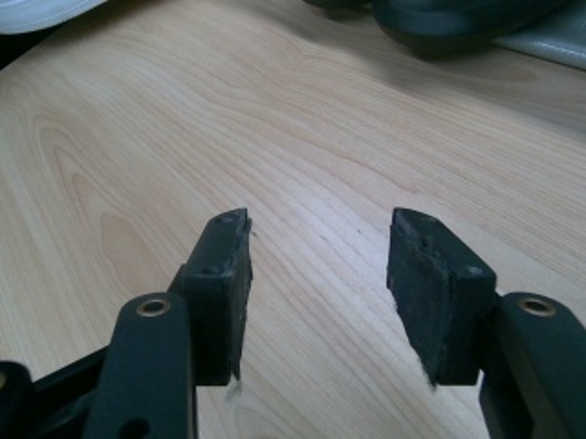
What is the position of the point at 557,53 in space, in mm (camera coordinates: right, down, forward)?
(140, -88, 211)

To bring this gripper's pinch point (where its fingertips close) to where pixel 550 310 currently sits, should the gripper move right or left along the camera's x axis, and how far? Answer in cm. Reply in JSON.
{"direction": "right", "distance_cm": 3.7}

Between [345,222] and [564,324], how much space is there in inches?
5.45

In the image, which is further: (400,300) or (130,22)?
(130,22)

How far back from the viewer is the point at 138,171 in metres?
0.272

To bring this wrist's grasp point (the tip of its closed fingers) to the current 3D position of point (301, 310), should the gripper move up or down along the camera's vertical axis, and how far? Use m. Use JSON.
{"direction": "down", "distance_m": 0.035}

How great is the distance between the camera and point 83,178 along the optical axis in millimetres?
287

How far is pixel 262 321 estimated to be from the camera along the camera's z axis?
7.31 inches

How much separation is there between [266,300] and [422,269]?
11.8 centimetres

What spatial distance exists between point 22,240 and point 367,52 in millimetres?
268

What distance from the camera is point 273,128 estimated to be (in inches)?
9.96

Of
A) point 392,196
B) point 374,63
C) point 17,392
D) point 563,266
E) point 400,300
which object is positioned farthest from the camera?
point 374,63

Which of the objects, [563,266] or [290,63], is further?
[290,63]

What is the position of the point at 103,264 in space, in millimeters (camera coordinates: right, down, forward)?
(-113, 27, 236)

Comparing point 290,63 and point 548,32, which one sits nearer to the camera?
point 548,32

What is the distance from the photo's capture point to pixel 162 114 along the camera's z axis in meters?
0.299

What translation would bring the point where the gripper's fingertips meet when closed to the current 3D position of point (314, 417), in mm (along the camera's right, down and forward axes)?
(1, 72, 45)

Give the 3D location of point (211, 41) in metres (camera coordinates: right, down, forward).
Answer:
(-0.069, -0.151, 0.335)

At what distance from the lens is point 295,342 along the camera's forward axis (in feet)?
0.575

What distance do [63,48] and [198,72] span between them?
0.693 feet

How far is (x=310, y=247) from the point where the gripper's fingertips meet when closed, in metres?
0.087

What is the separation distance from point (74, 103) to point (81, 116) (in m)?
0.026

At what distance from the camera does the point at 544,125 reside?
19.6 centimetres

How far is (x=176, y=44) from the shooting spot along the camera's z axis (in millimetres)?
349

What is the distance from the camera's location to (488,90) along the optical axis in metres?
0.218

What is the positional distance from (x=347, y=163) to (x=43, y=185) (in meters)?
0.233

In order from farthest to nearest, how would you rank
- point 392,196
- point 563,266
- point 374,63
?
point 374,63 → point 392,196 → point 563,266
